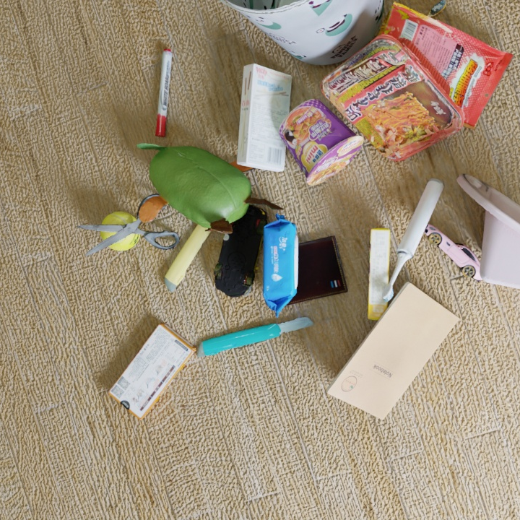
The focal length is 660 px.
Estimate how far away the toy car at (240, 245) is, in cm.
108.8
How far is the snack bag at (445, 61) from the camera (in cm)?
102.6
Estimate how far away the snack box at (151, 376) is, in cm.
112.1
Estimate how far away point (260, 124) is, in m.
1.045
